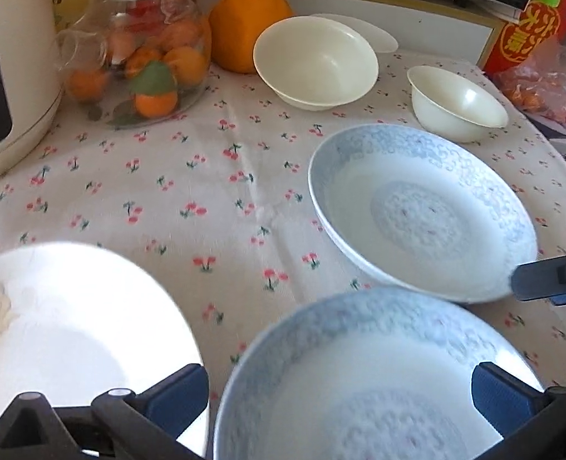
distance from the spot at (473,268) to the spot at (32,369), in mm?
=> around 282 mm
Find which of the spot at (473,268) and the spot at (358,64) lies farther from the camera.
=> the spot at (358,64)
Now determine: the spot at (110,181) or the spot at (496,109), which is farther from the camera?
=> the spot at (496,109)
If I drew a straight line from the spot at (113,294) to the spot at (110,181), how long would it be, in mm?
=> around 109 mm
